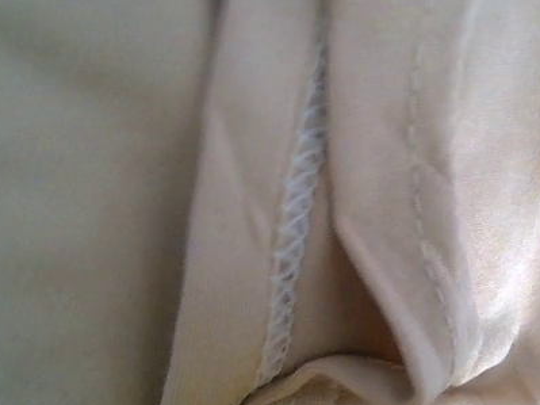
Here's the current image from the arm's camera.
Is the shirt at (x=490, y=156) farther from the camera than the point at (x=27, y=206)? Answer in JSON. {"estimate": true}
